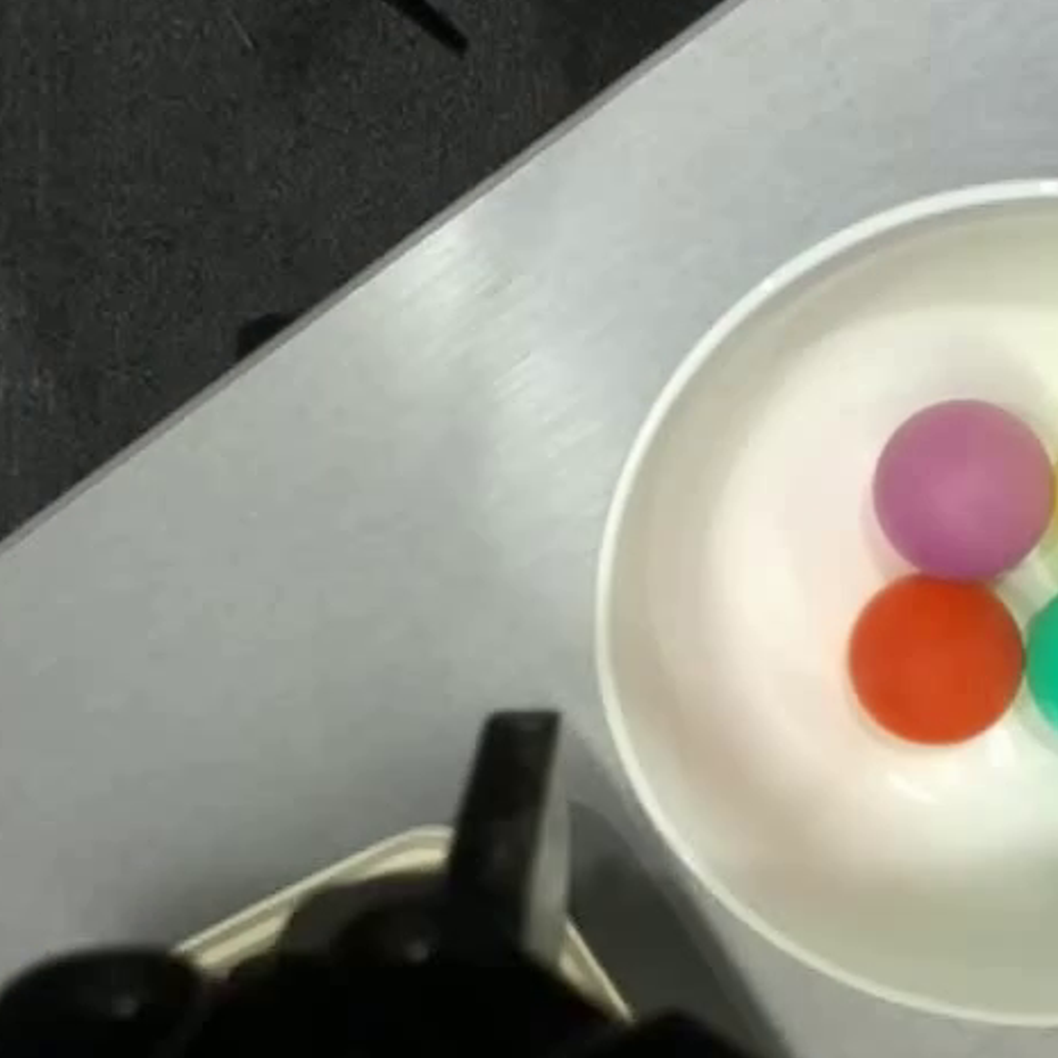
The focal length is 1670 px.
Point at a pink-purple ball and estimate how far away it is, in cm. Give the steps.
Position in the image: (963, 465)
Endpoints: (874, 490), (1052, 490)
Apparent size = 1052 - 874 = 178 px
Actual size ≈ 3.9 cm
Distance from the camera = focal length × actual size / apparent size = 1670 × 3.9 / 178 = 36.6 cm
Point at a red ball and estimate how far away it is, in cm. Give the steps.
Position in the image: (933, 642)
Endpoints: (849, 659), (1022, 659)
Apparent size = 1022 - 849 = 173 px
Actual size ≈ 4.0 cm
Distance from the camera = focal length × actual size / apparent size = 1670 × 4.0 / 173 = 38.6 cm
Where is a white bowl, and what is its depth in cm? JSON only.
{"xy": [1025, 881], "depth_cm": 39.7}
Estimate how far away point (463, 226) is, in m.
0.40
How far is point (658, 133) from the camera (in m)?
0.39
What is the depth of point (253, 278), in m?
1.25
